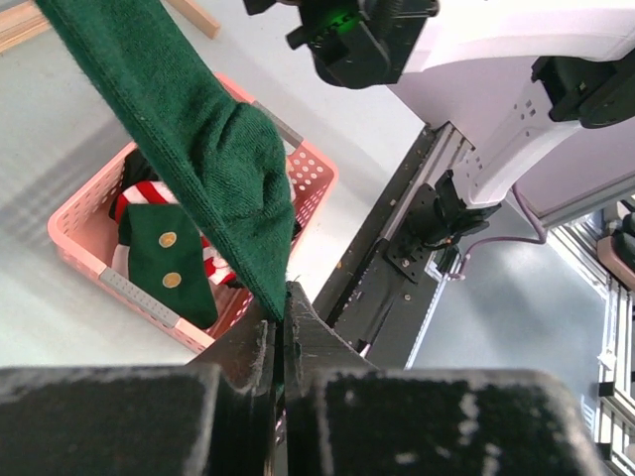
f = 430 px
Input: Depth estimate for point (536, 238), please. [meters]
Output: 0.910 meters
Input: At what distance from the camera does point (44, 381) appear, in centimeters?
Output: 3.2 centimeters
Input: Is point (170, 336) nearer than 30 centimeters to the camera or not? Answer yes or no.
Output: No
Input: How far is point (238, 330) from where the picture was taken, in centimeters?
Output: 9.7 centimeters
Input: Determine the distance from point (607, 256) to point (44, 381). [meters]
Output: 1.200 meters
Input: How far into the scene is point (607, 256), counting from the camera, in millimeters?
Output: 1018 millimeters
